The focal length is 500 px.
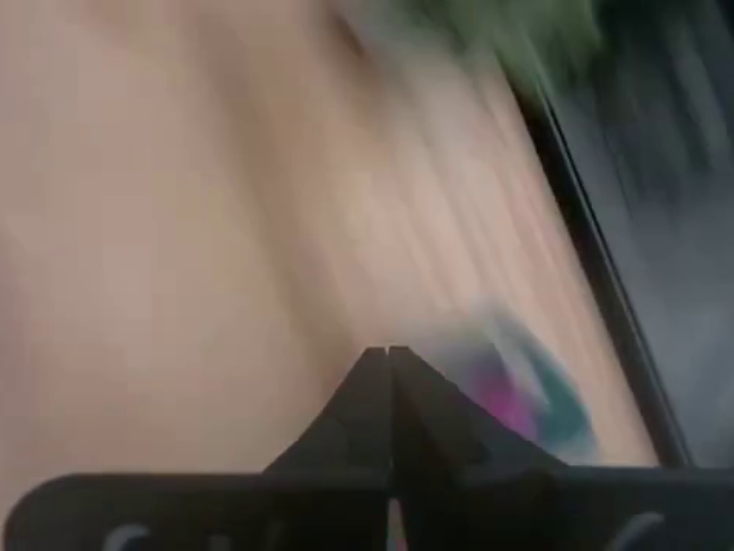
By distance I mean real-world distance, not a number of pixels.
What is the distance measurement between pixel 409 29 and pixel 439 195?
10.9 cm

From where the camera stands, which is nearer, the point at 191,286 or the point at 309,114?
the point at 191,286

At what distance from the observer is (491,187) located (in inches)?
15.04

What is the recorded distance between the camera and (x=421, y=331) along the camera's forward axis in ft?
0.981

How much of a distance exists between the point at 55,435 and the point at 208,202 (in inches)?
4.56

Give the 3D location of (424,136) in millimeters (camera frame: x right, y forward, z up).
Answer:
(39, 345, 95)

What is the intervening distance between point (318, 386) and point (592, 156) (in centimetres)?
30.4

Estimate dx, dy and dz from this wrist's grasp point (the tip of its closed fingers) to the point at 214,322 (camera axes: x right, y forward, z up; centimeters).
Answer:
(-7.3, 11.0, -0.2)

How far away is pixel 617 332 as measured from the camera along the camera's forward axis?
0.423m

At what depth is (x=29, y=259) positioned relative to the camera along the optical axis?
179mm

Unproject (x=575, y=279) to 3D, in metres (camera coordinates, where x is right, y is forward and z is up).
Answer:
(0.176, 0.427, -0.003)

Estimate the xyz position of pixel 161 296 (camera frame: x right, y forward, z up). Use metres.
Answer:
(-0.088, 0.207, -0.009)

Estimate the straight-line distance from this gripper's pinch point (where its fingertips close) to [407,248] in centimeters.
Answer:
20.3

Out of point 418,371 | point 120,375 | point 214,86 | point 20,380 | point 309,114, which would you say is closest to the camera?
point 418,371

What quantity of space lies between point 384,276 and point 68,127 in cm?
17.4

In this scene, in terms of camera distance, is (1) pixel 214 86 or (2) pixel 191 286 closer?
(2) pixel 191 286

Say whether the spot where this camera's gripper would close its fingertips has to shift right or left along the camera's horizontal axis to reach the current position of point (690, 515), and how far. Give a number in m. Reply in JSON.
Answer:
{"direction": "right", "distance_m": 0.018}

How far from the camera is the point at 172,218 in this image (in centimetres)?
21.8

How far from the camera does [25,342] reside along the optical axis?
17.2 centimetres

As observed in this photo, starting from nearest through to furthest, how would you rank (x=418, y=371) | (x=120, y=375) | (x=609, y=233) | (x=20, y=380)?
(x=418, y=371) < (x=20, y=380) < (x=120, y=375) < (x=609, y=233)

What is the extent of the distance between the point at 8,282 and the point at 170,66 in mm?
126

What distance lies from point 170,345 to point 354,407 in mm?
153

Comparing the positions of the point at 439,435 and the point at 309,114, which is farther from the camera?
the point at 309,114

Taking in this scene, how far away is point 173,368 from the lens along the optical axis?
0.203 metres

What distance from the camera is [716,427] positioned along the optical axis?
1.300ft

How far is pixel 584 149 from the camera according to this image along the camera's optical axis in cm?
41.1

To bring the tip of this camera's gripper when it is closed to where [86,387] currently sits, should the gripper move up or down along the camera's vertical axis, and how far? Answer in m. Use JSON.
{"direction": "down", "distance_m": 0.024}
